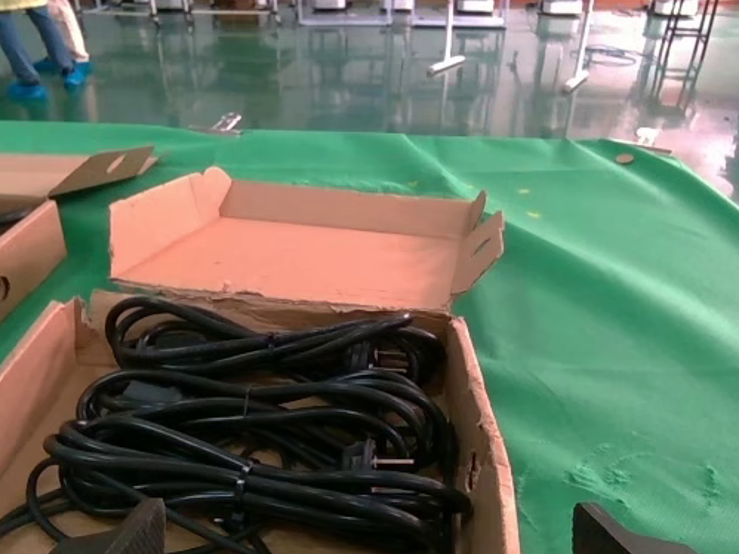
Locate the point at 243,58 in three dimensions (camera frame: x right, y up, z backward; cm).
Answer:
(-84.4, 146.1, -384.9)

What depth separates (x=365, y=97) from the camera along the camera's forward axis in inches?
124.29

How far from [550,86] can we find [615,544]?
348.2 cm

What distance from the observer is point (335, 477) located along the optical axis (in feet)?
0.827

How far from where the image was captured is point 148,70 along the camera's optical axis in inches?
143.02

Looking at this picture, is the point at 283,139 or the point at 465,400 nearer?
the point at 465,400

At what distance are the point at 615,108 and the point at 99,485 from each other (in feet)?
10.499

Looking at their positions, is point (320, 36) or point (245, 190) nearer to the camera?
point (245, 190)

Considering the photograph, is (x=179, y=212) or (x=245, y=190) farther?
(x=245, y=190)

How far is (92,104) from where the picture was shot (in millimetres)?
3093

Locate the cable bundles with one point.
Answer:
(258, 422)

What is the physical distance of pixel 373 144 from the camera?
692 mm

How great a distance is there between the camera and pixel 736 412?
33.5cm

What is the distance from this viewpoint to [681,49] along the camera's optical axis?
3.917m

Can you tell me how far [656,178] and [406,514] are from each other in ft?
1.677

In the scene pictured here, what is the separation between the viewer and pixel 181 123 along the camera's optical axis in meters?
2.851

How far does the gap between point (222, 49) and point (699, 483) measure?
14.059ft

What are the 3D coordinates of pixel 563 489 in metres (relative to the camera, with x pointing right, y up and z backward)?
(0.096, -0.105, -0.288)
